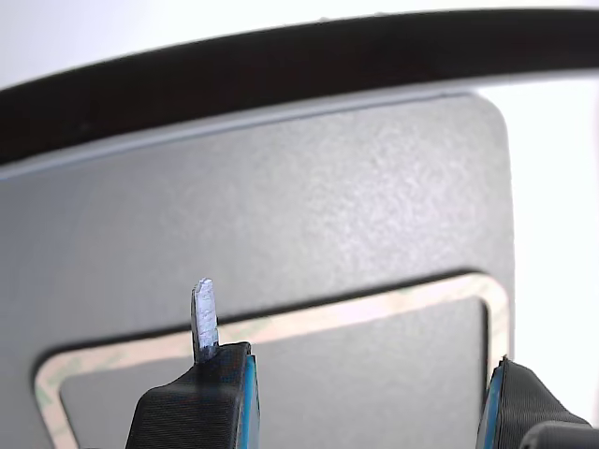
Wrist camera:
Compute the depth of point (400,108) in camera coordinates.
Seen from the camera, point (400,108) lies at a depth of 27.1 centimetres.
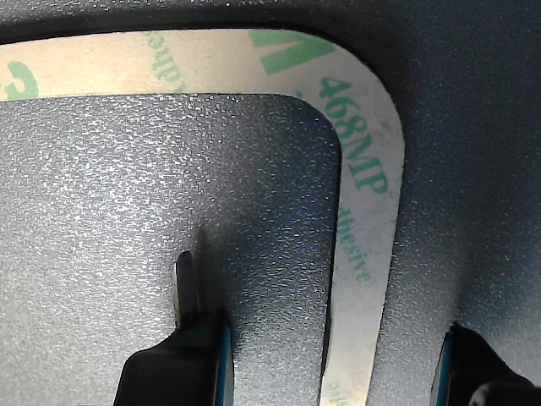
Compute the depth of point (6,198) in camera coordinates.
Seen from the camera, point (6,198) lies at a depth of 11.3 centimetres.
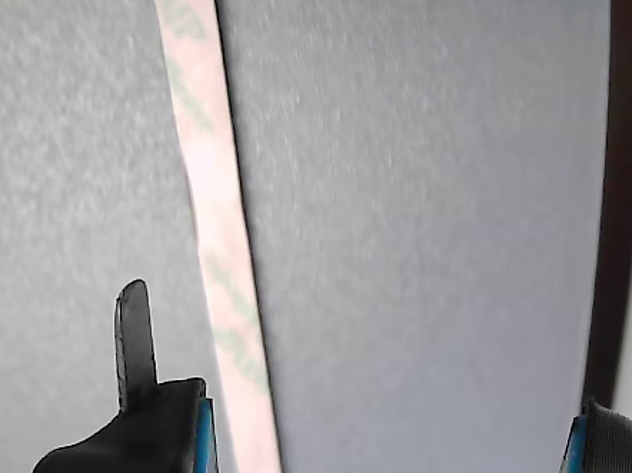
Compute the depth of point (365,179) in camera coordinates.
Seen from the camera, point (365,179) lies at a depth of 21.4 centimetres.
